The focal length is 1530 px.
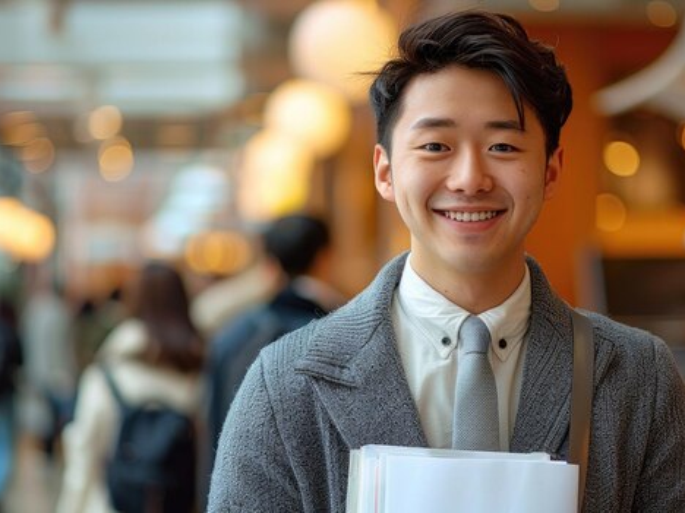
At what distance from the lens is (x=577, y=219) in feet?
45.9

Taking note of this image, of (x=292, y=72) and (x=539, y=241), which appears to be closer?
(x=539, y=241)

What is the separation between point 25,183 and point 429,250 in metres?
29.9

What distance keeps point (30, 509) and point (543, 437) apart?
1070 cm

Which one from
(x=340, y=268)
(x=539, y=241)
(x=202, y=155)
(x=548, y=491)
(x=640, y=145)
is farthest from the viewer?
(x=202, y=155)

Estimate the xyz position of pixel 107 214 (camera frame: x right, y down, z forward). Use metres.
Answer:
(-6.12, -1.11, 39.82)

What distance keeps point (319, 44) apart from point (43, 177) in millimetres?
25725

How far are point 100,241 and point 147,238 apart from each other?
5.89m

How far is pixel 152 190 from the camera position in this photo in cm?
3631

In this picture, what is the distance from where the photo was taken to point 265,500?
6.09 ft

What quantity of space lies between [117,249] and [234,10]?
1067 inches

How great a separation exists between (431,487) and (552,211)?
1236cm

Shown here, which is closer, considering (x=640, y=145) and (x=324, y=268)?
(x=324, y=268)

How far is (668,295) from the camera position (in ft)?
42.2

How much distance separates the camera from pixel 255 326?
4.99 m

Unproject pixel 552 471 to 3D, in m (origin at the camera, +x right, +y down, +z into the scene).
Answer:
(0.23, 0.24, 1.69)

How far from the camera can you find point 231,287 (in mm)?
9012

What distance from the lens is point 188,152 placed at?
2965 centimetres

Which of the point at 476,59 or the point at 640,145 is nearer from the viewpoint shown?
the point at 476,59

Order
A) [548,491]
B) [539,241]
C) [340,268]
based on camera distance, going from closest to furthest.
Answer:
1. [548,491]
2. [539,241]
3. [340,268]

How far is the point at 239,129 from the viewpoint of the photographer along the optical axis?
23.3 metres

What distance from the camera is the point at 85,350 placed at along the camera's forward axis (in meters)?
17.6

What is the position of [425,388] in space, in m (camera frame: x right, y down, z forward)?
(0.10, 0.16, 1.85)
